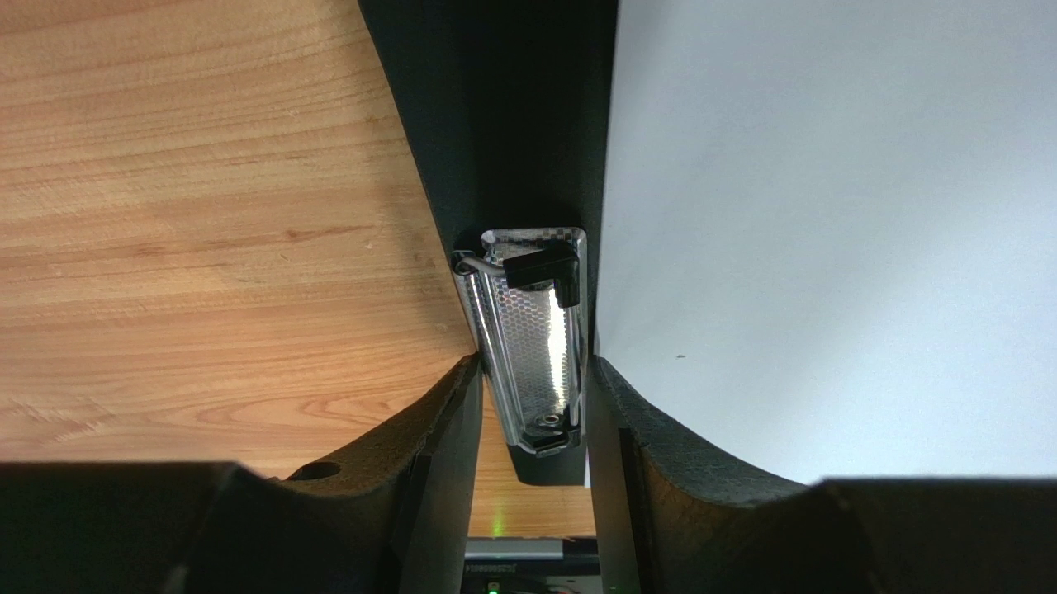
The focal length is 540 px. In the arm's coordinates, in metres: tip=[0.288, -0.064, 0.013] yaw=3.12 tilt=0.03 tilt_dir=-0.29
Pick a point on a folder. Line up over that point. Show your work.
Folder: pixel (521, 124)
Where the gripper would land: (533, 370)
Offset right in the picture ≈ -0.002 m
Offset up in the picture ≈ 0.075 m
Picture right, in the arm's axes = (cos(yaw), sin(yaw)) = (cos(3.12), sin(3.12)) = (-1.000, 0.022)
Picture up, in the arm's axes = (-sin(yaw), cos(yaw)) = (-0.022, -1.000)
Move = offset right · picture right + offset up · picture up = -0.002 · (-1.000, 0.022) + 0.075 · (-0.022, -1.000) = (0.000, -0.075) m
New position = tip + move = (0.288, -0.064) + (0.000, -0.075) = (0.288, -0.139) m
Length of the move = √(0.000² + (-0.075)²) = 0.075 m
Lined up before moving (within 0.02 m)? 0.075 ≥ 0.02, so no
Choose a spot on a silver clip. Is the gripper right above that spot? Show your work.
Silver clip: pixel (527, 335)
Where the gripper would land: (533, 370)
Offset right in the picture ≈ -0.001 m
Offset up in the picture ≈ 0.021 m
Picture right, in the arm's axes = (cos(yaw), sin(yaw)) = (cos(3.12), sin(3.12)) = (-1.000, 0.022)
Picture up, in the arm's axes = (-sin(yaw), cos(yaw)) = (-0.022, -1.000)
Move = offset right · picture right + offset up · picture up = -0.001 · (-1.000, 0.022) + 0.021 · (-0.022, -1.000) = (0.001, -0.021) m
New position = tip + move = (0.288, -0.064) + (0.001, -0.021) = (0.289, -0.085) m
Length of the move = √(0.001² + (-0.021)²) = 0.021 m
Lined up (within 0.02 m)? 0.021 ≥ 0.02, so no
